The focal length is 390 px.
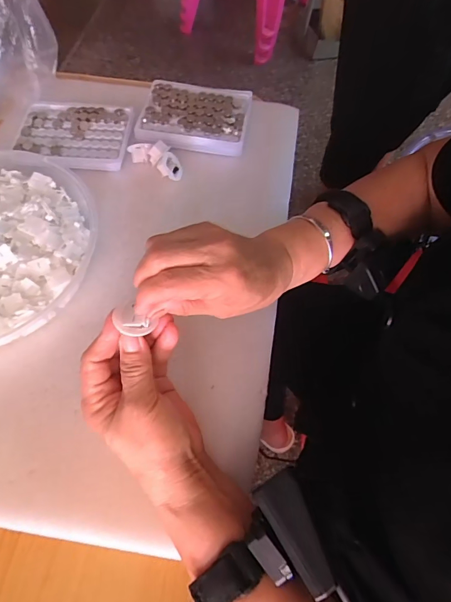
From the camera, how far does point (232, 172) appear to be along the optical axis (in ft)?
1.533

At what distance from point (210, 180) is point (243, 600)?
39.4 cm

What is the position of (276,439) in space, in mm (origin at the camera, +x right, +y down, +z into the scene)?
(121, 326, 932)

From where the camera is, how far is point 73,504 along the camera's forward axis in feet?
0.982

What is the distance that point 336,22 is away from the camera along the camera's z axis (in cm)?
163.2

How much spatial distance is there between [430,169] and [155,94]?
335 millimetres

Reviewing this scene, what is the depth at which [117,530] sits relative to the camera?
0.966ft

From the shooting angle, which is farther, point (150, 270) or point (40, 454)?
point (40, 454)

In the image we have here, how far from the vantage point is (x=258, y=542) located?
0.833 feet

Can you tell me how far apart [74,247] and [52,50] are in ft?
0.953

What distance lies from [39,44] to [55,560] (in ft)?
1.728

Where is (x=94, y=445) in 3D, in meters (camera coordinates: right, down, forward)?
(-0.107, 0.118, 0.324)

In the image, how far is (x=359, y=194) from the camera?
0.373m

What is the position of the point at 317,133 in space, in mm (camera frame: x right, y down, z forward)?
(365, -665, 1518)

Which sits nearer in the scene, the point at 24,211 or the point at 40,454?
the point at 40,454

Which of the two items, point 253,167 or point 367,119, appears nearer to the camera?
point 253,167

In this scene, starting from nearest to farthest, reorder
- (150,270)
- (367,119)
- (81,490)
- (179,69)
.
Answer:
(150,270) → (81,490) → (367,119) → (179,69)

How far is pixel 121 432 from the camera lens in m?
0.273

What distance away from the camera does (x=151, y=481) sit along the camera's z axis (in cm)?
27.3

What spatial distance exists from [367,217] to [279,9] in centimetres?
161.3

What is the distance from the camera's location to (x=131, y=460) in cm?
27.4

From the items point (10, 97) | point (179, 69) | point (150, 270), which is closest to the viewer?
point (150, 270)

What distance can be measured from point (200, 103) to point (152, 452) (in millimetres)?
405
